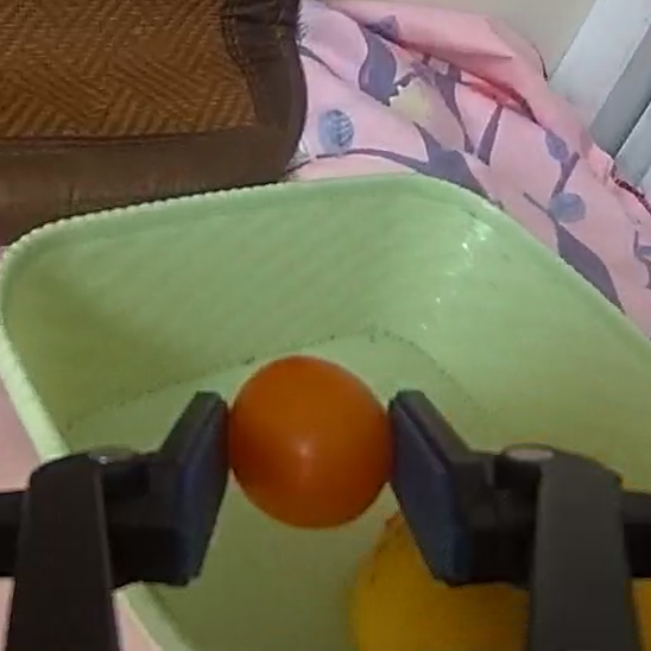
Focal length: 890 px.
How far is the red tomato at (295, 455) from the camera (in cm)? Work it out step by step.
True size ~ 2.7 cm
Opposite edges: (251, 500), (365, 386)
Size in pixels = sqrt((365 - 251)**2 + (500 - 386)**2) = 161 px
Depth = focal length * true size / size in pixels = 890 * 2.7 / 161 = 14.9 cm
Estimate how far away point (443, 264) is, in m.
0.277
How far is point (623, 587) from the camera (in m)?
0.073
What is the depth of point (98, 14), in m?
0.327
